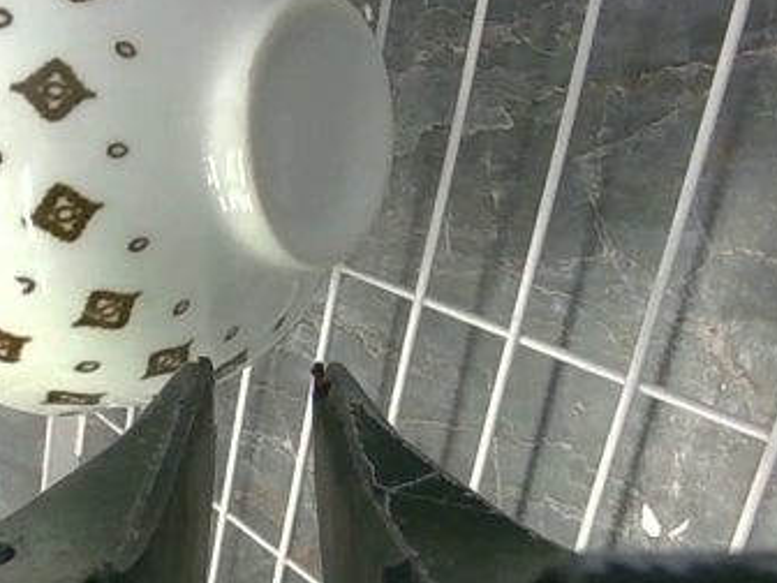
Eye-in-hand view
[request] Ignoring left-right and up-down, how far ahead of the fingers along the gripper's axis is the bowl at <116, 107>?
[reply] Around 23 mm to go.
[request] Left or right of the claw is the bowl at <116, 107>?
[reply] The answer is left.
